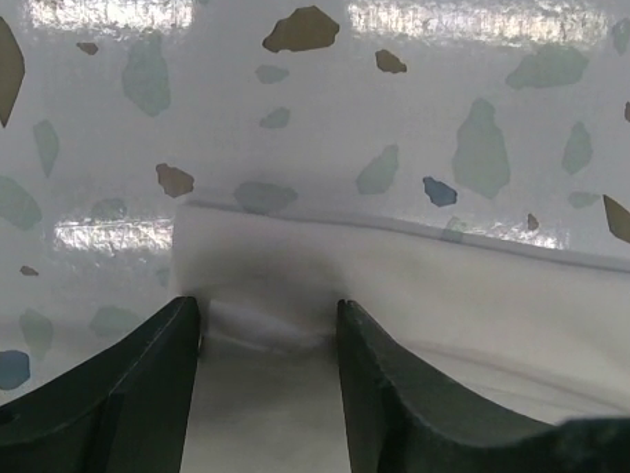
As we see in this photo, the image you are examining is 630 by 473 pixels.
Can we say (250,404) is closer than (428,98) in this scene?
No

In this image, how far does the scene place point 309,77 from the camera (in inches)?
5.47

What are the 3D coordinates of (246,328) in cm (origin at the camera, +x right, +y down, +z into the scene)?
(-2.1, 2.7, 15.9)

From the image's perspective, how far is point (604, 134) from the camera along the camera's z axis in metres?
0.147

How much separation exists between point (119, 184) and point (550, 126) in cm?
11.9

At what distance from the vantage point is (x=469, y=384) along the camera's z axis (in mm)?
170

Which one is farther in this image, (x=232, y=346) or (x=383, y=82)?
(x=232, y=346)

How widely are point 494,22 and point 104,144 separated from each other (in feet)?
0.351

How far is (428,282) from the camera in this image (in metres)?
0.159

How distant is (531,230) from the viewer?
0.509 ft

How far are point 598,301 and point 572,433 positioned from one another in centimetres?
14.5

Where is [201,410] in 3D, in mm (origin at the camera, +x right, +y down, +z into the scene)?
(-35, 53, 165)

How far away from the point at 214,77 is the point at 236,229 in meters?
0.042

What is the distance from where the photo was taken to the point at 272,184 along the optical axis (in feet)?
0.485

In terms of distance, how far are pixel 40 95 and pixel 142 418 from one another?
3.69 inches

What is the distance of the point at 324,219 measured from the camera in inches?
5.96

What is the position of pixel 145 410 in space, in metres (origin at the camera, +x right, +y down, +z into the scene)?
(-0.029, 0.030, 0.092)

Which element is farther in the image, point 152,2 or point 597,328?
point 597,328

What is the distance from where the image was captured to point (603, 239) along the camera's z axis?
157 millimetres

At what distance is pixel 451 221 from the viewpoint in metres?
0.153

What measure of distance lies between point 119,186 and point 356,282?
7.2 cm
